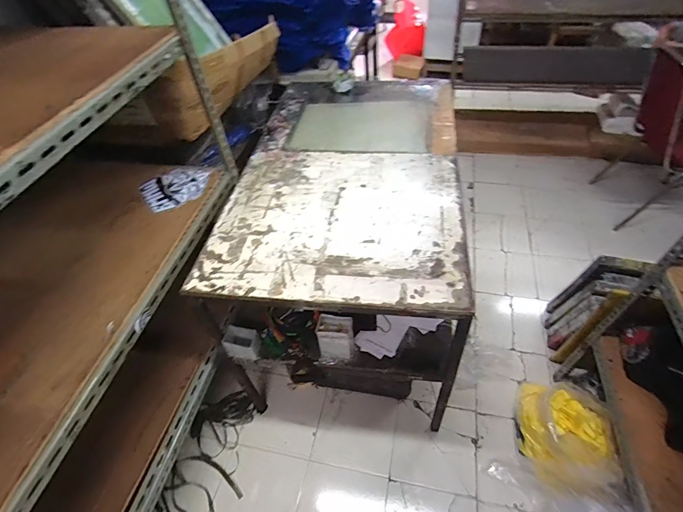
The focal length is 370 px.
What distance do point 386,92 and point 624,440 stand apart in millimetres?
1508

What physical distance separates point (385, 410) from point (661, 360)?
0.933 m

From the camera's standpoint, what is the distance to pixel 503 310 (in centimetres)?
177.3

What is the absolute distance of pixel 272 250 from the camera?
1013mm

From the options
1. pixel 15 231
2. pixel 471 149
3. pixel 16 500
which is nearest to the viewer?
pixel 16 500

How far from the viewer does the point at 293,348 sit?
3.701ft

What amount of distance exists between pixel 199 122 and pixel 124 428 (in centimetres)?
105.8

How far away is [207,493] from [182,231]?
0.988 metres

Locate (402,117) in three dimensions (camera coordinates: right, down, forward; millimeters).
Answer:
(240, -543, 1458)

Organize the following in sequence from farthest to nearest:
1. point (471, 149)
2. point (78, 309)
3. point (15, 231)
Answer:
point (471, 149)
point (15, 231)
point (78, 309)

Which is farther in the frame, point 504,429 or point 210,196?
point 504,429

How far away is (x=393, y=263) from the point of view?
3.107 ft

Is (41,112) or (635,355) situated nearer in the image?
(41,112)

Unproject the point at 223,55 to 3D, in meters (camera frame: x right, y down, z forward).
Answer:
(-0.384, -0.658, 1.236)

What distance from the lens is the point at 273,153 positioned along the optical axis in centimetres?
136.1

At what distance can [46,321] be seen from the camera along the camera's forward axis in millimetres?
883

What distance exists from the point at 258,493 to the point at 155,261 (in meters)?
0.958

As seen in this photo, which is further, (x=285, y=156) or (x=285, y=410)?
(x=285, y=410)

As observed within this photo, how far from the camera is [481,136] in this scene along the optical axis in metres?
2.557

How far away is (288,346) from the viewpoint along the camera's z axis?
1.172 metres

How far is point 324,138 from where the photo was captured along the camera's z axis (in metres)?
1.550

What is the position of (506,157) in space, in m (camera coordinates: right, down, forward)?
(1.118, -0.663, 2.498)
